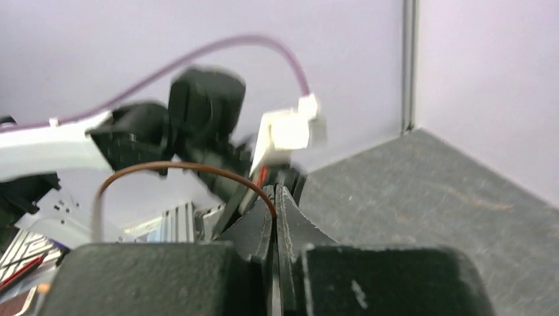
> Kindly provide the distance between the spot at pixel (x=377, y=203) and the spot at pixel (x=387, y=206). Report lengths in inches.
0.9 inches
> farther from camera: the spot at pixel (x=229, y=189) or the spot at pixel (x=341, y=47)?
The spot at pixel (x=341, y=47)
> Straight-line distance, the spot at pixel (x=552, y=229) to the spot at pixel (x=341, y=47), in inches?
23.0 inches
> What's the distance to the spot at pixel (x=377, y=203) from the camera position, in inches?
26.7 inches
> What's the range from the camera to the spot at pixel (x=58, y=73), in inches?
23.2 inches
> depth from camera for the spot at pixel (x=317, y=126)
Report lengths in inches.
9.9 inches
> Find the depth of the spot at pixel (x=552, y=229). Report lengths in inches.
20.8 inches
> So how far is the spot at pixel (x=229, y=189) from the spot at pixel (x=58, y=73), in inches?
21.7 inches
